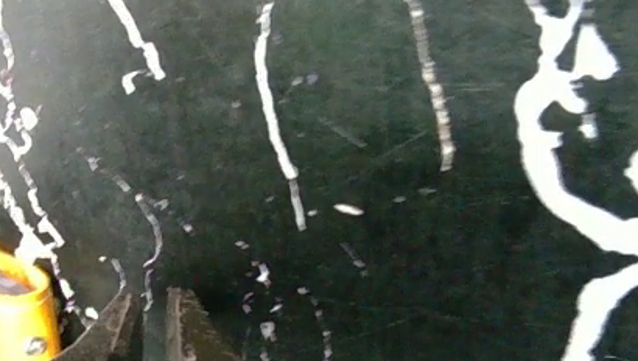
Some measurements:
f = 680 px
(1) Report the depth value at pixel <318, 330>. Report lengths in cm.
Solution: I'd say 13.3 cm.
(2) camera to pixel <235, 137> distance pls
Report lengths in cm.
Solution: I'd say 12.4 cm.
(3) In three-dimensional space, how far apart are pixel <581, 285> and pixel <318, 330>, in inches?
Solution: Roughly 1.9 in in a straight line.
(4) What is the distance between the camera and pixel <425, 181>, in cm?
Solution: Pixel <425, 181> sits about 11.1 cm away.
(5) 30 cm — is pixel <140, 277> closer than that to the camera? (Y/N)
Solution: Y
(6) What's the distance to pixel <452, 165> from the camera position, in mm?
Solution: It's roughly 108 mm from the lens.
